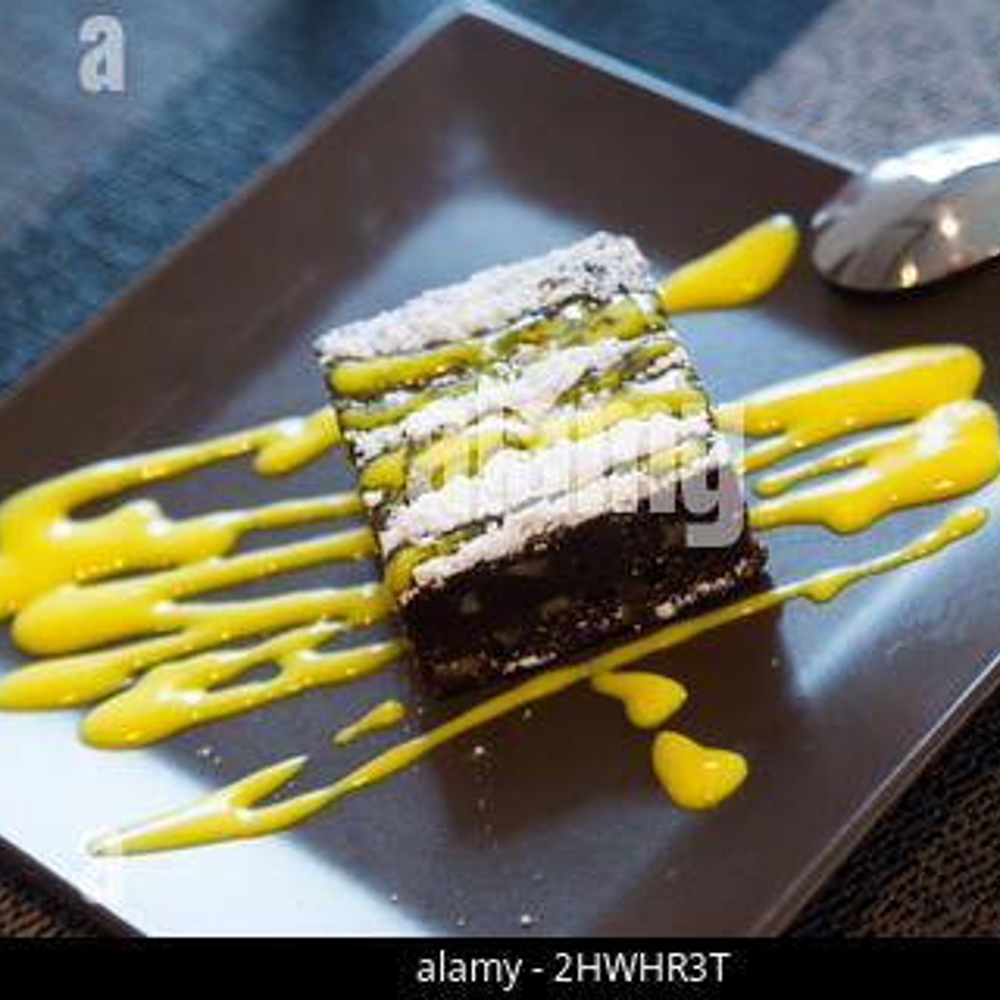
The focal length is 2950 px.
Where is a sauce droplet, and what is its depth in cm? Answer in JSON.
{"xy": [735, 270], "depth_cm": 58.1}
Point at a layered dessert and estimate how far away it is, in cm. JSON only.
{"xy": [535, 464], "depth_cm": 52.1}
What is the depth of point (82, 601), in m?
0.548
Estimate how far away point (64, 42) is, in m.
0.679
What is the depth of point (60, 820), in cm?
51.4
